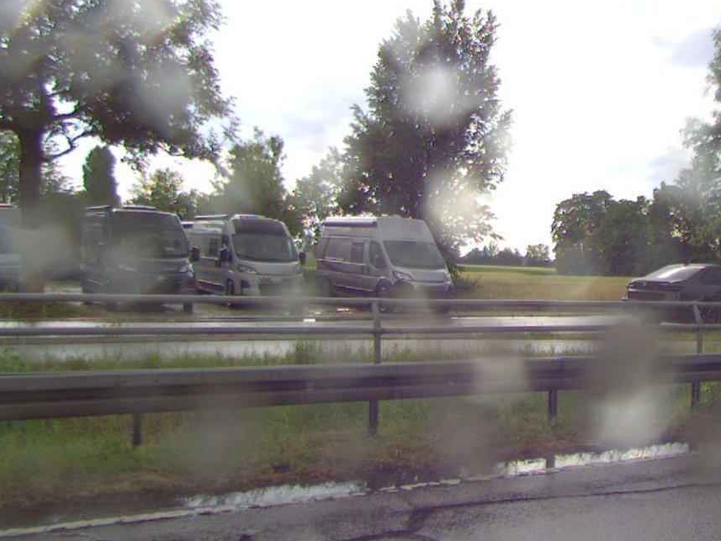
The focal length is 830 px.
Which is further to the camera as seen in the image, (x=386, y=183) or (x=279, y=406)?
(x=386, y=183)

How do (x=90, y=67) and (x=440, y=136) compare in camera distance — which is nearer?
(x=90, y=67)

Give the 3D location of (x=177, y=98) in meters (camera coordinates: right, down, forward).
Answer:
(-3.76, -3.48, 18.51)

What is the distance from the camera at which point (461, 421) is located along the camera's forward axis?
323 inches

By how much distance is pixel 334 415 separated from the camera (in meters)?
8.40

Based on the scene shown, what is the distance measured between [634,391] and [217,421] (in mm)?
5000

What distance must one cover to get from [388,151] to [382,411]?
87.2 feet

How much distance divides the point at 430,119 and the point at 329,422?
1108 inches

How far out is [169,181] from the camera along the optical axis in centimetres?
6462

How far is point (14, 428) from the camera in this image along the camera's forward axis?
7.50 meters

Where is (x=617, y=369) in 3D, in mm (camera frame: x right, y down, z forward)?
(2629, 981, 8198)

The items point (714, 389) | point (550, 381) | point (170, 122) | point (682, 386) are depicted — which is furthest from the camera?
point (170, 122)

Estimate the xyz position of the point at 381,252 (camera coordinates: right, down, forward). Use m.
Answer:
(0.65, -0.48, 23.42)

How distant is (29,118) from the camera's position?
18400 millimetres

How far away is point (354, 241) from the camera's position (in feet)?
84.9

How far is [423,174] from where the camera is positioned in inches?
1339

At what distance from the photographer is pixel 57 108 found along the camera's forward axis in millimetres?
19246

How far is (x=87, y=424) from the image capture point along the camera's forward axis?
829 cm

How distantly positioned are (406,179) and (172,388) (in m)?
30.1

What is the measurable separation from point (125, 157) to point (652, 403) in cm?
1433

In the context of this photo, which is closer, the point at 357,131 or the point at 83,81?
the point at 83,81

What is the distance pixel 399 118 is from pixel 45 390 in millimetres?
31212

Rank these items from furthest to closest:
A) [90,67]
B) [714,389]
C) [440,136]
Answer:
[440,136]
[90,67]
[714,389]
